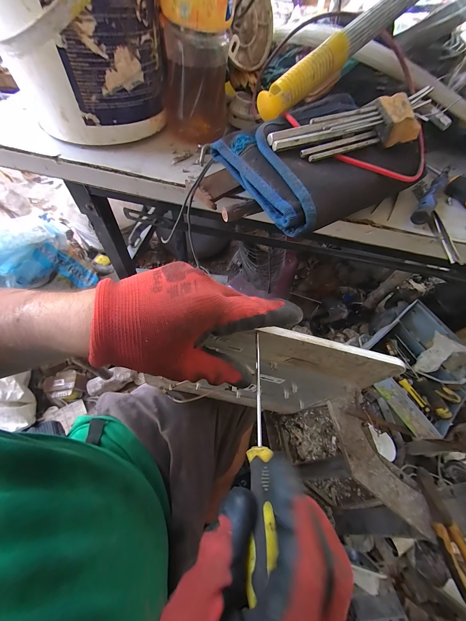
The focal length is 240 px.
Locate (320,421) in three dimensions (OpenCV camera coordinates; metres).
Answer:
(0.311, 0.393, 0.835)

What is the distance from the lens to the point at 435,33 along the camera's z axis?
29.3cm

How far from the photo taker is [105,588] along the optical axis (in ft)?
0.674

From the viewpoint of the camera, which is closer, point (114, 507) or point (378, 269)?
point (114, 507)

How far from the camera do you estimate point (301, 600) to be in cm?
11.0

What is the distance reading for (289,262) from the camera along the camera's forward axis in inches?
33.78

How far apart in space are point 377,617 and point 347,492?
0.782 ft

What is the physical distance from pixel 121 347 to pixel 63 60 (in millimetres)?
302

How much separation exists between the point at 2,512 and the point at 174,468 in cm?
24.3

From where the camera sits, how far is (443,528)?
1.346 ft

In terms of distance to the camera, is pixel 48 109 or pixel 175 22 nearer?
pixel 175 22

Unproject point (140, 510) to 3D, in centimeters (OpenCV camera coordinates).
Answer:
(-11.0, 23.9, 28.1)

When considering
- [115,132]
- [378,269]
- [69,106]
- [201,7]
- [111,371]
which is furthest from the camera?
[378,269]

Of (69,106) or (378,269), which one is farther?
(378,269)

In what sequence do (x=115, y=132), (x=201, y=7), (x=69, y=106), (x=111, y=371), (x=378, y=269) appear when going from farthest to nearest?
(x=378, y=269) > (x=111, y=371) > (x=115, y=132) > (x=69, y=106) > (x=201, y=7)

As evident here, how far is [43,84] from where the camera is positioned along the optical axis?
0.249 metres

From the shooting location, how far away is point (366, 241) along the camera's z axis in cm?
30.3

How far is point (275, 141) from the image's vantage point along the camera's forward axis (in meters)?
0.223

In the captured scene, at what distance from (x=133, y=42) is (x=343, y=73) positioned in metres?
0.261

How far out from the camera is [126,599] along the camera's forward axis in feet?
0.705

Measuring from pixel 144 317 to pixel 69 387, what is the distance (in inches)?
32.58

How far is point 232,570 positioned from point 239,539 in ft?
0.043

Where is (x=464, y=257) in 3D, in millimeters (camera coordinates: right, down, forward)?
(285, -65, 290)
